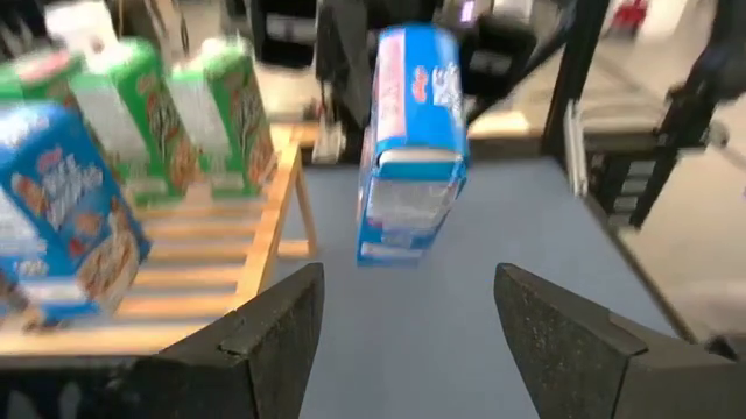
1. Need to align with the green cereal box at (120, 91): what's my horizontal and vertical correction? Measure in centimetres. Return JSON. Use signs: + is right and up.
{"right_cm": -20.7, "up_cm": 4.5}
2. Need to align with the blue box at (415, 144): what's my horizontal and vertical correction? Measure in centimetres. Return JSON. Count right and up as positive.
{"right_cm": 0.4, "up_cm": 3.1}
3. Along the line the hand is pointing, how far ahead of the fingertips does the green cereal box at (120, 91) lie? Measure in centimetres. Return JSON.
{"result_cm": 20.4}
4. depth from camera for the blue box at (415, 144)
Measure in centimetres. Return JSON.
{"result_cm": 14.1}
